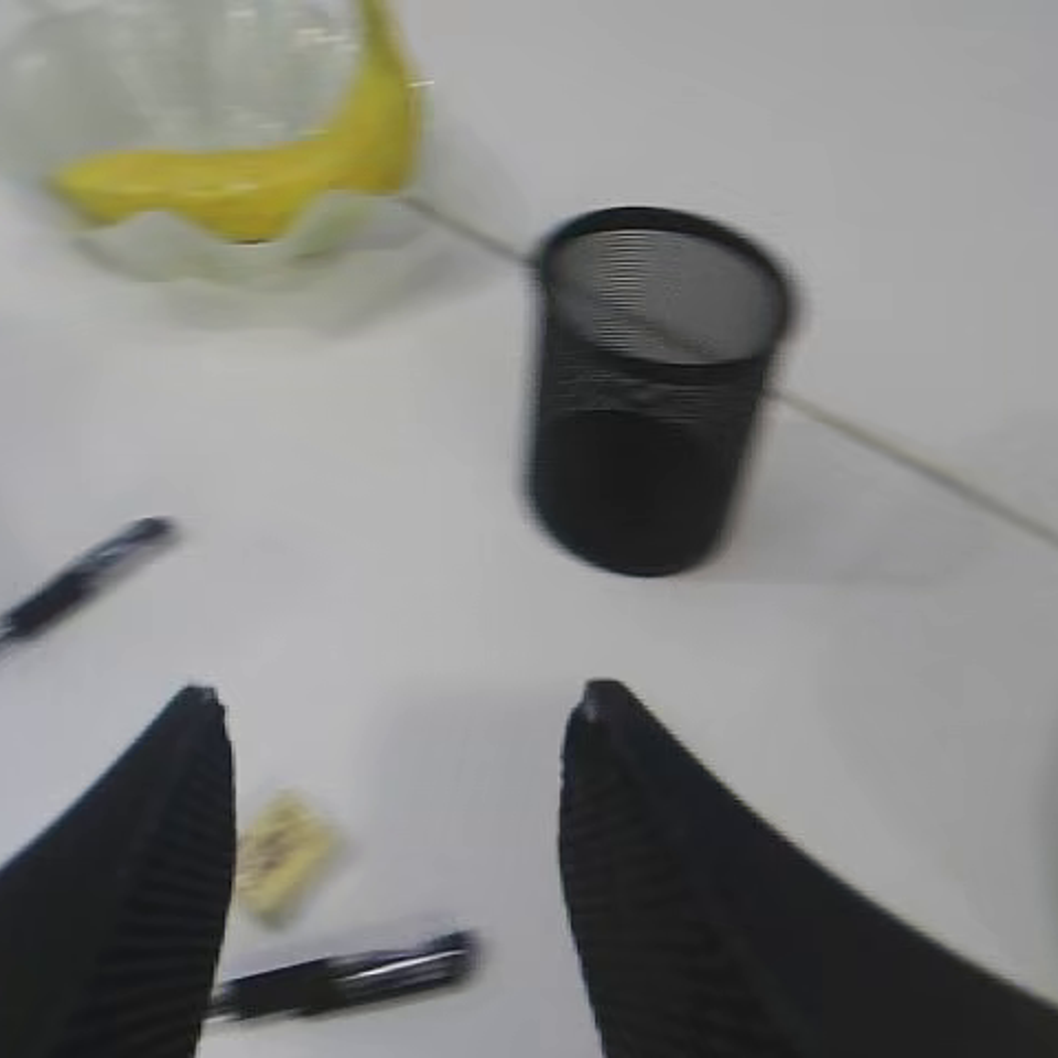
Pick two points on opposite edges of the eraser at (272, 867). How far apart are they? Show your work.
Actual span ≈ 3.3 cm
Endpoints: (239, 906), (319, 812)
Span in the image = sqrt((319 - 239)^2 + (906 - 812)^2) = 123 px
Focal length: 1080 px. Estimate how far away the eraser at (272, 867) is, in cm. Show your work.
Distance = focal length * actual span / span in the image = 1080 * 3.3 / 123 = 29.0 cm
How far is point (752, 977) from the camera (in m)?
0.07
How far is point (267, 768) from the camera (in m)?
0.34
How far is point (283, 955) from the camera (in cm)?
30.2
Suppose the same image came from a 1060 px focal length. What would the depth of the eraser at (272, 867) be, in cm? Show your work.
Distance = focal length * actual span / span in the image = 1060 * 3.3 / 123 = 28.4 cm
